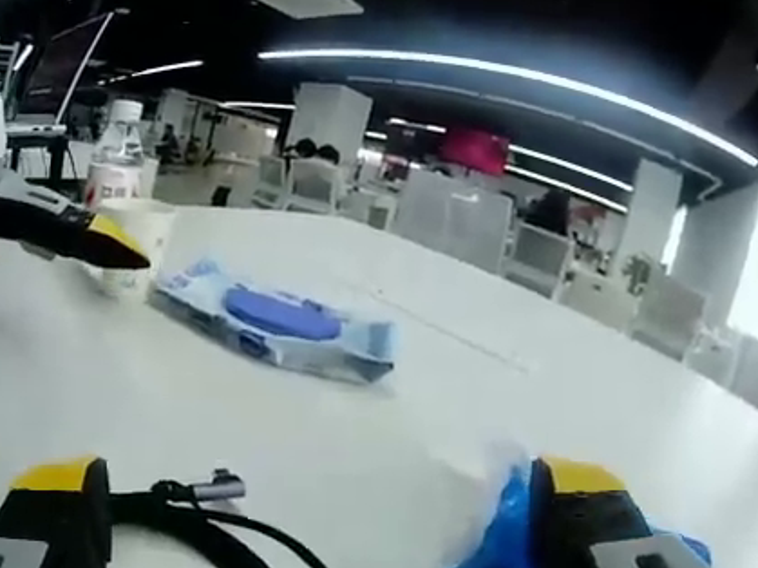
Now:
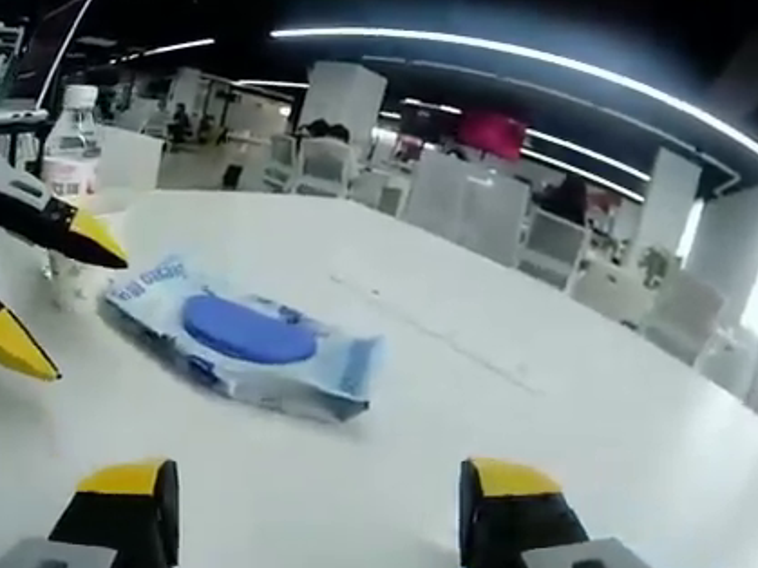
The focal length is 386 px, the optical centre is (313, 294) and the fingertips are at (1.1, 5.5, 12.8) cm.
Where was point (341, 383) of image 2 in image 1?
[368, 352]
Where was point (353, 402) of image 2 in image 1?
[381, 364]
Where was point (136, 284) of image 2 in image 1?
[181, 277]
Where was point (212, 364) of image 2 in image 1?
[263, 337]
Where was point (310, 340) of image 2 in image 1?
[335, 324]
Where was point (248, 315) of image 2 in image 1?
[280, 304]
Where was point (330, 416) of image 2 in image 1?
[361, 379]
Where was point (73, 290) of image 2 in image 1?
[122, 281]
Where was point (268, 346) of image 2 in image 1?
[303, 326]
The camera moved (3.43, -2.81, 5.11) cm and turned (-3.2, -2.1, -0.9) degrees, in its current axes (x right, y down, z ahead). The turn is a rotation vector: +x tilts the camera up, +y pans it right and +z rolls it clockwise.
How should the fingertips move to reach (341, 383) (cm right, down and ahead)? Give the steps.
Same point in image 1: (368, 352)
Lens distortion: small
Corrected for the turn = (368, 352) rotated by (3.2, 2.1, 0.9) degrees = (381, 331)
Parallax in y = 331 - 383 = -52 px
Pixels from centre = 331 - 294 = 37 px
Depth = (focal length * move down - pixels from centre * move ahead) / parallax = (386 * (-2.81) - 37 * 5.11) / (-52) = (-1084.66 - 189.07) / (-52) = -1273.73 / (-52) = 24.5 cm
Right of the camera = (x - centre x) * depth / focal length = (341 - 313) * 24.5 / 386 = 1.8 cm
Down from the camera = (y - centre y) * depth / focal length = (383 - 294) * 24.5 / 386 = 5.6 cm
From the fingertips = (right, down, depth) - fingertips = (1.8, 5.6, 24.5) - (1.1, 5.5, 12.8) = (0.7, 0.1, 11.7) cm
Between the fingers? no
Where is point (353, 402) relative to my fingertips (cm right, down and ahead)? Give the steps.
Same point in image 1: (381, 364)
Lens distortion: small
Corrected for the turn = (381, 364) rotated by (3.2, 2.1, 0.9) degrees = (394, 344)
Parallax in y = 344 - 402 = -58 px
Pixels from centre = 344 - 294 = 50 px
Depth = (focal length * move down - pixels from centre * move ahead) / parallax = (386 * (-2.81) - 50 * 5.11) / (-58) = (-1084.66 - 255.5) / (-58) = -1340.16 / (-58) = 23.1 cm
Right of the camera ≈ 2.5 cm
Down from the camera ≈ 6.6 cm
From the fingertips = (right, down, depth) - fingertips = (2.5, 6.6, 23.1) - (1.1, 5.5, 12.8) = (1.4, 1.1, 10.3) cm
Between the fingers? no
